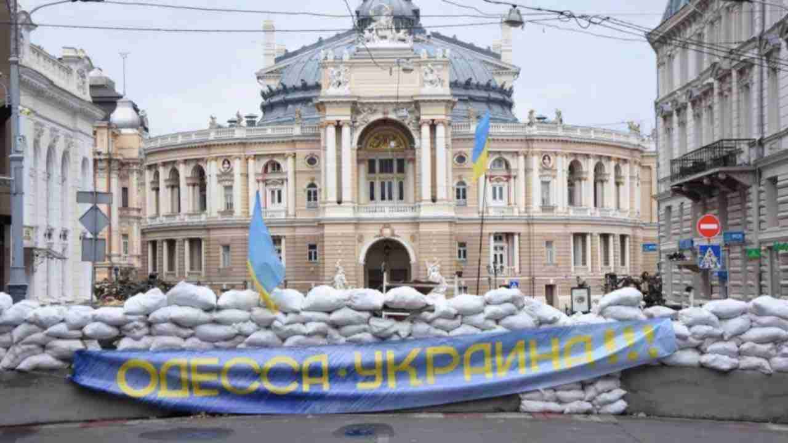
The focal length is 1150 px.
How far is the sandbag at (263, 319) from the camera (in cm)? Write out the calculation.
Opposite edges: (250, 317), (276, 317)
Physical size ≈ 31.5 cm
Apparent size = 276 - 250 = 26 px
Depth = focal length · physical size / apparent size = 1150 · 31.5 / 26 = 1393.3 cm
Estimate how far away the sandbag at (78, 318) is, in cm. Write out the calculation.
Opposite edges: (64, 317), (92, 317)
Physical size ≈ 33.2 cm
Apparent size = 92 - 64 = 28 px
Depth = focal length · physical size / apparent size = 1150 · 33.2 / 28 = 1363.6 cm
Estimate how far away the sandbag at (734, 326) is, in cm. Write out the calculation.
Opposite edges: (721, 328), (750, 319)
Physical size ≈ 36.7 cm
Apparent size = √((750 - 721)² + (328 - 319)²) = 30 px
Depth = focal length · physical size / apparent size = 1150 · 36.7 / 30 = 1406.8 cm
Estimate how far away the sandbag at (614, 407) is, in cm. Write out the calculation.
Opposite edges: (597, 413), (627, 402)
Physical size ≈ 37.6 cm
Apparent size = √((627 - 597)² + (413 - 402)²) = 32 px
Depth = focal length · physical size / apparent size = 1150 · 37.6 / 32 = 1351.2 cm
